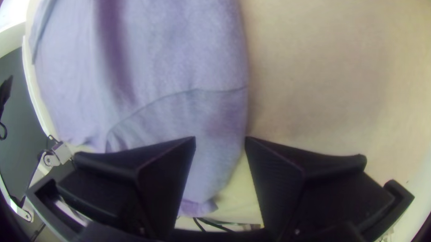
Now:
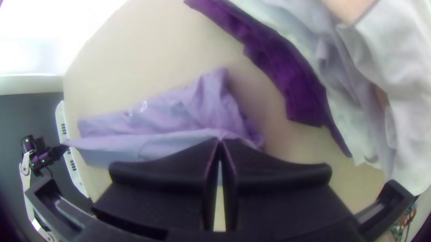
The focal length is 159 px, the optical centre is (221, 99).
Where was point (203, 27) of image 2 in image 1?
out of view
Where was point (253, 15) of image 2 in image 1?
out of view
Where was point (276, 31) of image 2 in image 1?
out of view
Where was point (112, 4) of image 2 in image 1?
out of view
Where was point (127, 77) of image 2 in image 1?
out of view
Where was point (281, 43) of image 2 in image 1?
out of view
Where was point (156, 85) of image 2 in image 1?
out of view
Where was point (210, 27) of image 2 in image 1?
out of view
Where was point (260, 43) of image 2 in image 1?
out of view
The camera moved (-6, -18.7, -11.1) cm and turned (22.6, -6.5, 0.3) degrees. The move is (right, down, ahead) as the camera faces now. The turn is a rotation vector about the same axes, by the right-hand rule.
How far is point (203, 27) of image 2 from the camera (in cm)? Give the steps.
In image 1: out of view, so can't triangulate
Depth by eye ≈ 22.9 cm
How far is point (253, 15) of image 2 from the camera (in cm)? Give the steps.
In image 1: out of view, so can't triangulate
Depth by eye ≈ 12.6 cm
